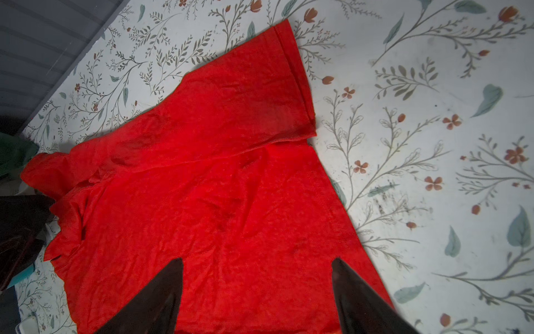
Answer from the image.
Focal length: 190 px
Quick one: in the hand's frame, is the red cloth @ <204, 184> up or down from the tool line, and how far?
down 6.2 cm
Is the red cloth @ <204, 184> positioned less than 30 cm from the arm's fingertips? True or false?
true
